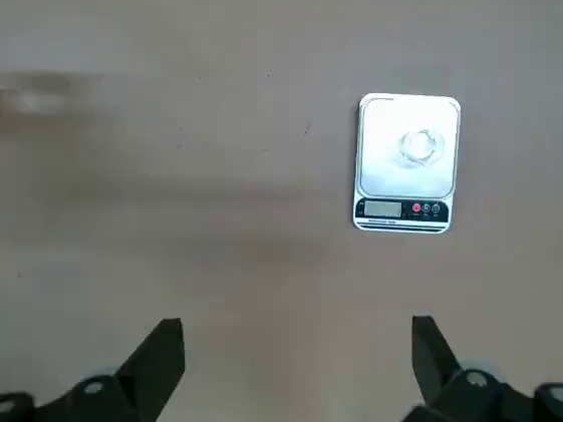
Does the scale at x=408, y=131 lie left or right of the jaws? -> From what I can see, right.
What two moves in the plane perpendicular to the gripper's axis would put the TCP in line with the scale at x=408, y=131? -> Go 131 mm to the right and 81 mm up.
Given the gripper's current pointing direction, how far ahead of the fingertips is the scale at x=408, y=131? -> Looks like 416 mm.
